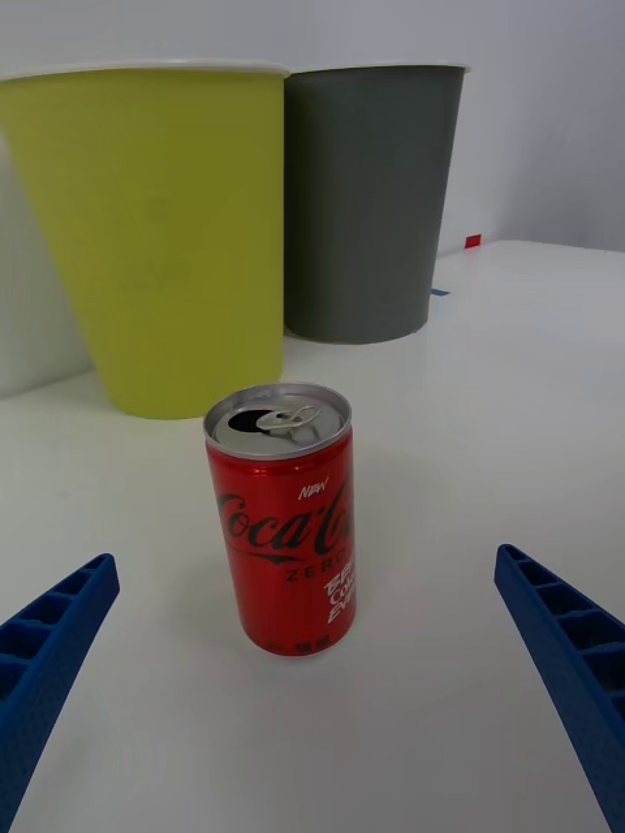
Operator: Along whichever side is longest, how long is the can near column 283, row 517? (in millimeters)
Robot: 110 mm.
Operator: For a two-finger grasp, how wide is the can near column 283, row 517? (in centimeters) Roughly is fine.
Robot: 5 cm.
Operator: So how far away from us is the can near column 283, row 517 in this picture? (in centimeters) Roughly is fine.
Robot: 17 cm.
